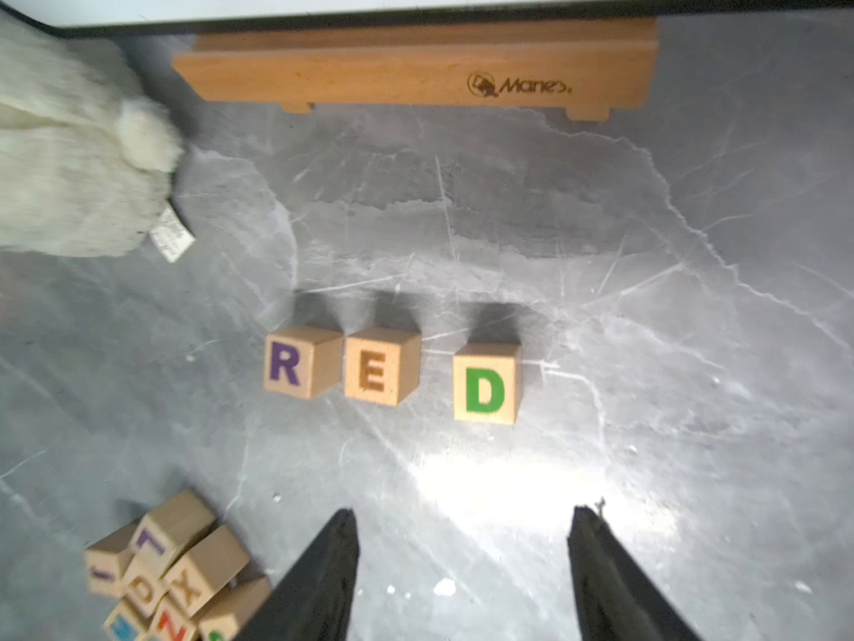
Operator: From the jaws, how far left or right is the wooden stand at [416, 63]? Report lengths in cm. Use signs: + is right.
Robot: -1.4
Operator: Where is the wooden stand at [416, 63] vertically relative to where my hand is pointing, in the wrist camera image? Report lengths in cm. Count up as positive.
Robot: 10.4
